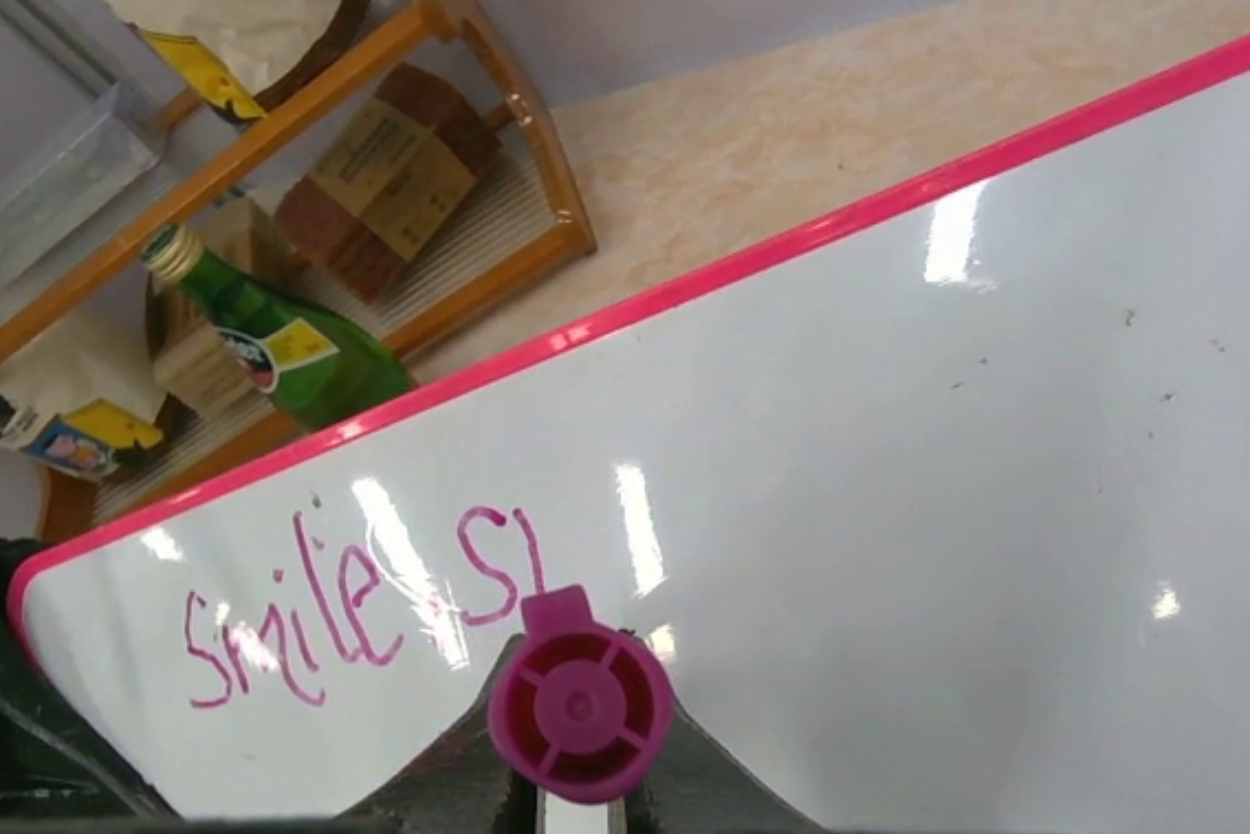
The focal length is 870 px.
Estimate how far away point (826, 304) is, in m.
0.182
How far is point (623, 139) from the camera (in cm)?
58.7
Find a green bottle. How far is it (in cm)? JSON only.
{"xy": [313, 361], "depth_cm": 46.6}
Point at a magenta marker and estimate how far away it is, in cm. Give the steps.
Location: (582, 698)
Endpoints: (504, 670), (668, 724)
Apparent size = √((668 - 504)² + (724 - 670)²) = 173 px
Real size ≈ 1.6 cm
Distance = focal length × real size / apparent size = 870 × 1.6 / 173 = 8.0 cm
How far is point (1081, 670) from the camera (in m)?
0.176
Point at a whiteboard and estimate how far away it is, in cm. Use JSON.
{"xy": [940, 489], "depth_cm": 18.1}
